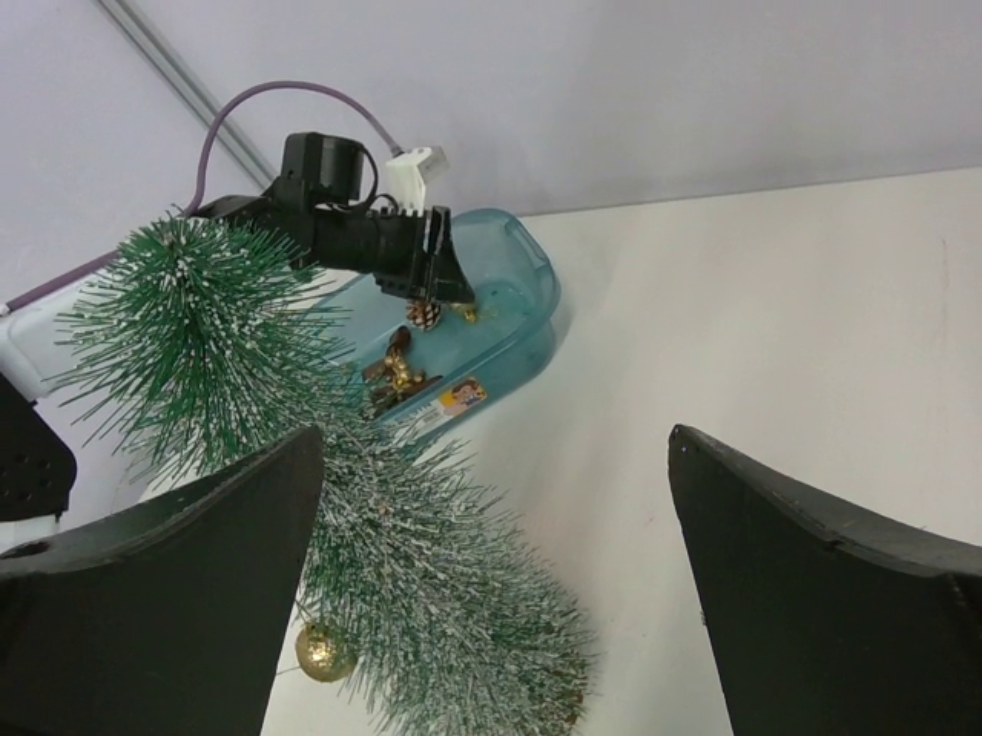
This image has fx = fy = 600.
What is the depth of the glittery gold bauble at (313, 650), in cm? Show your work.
True size ≈ 3.5 cm
Edges: (298, 635), (342, 677)
Size in the image = √((342 - 298)² + (677 - 635)²) = 61 px
Depth = focal length · true size / size in the image = 600 · 3.5 / 61 = 34.4 cm
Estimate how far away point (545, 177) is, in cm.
76.7
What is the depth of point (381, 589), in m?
0.260
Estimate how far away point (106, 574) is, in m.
0.068
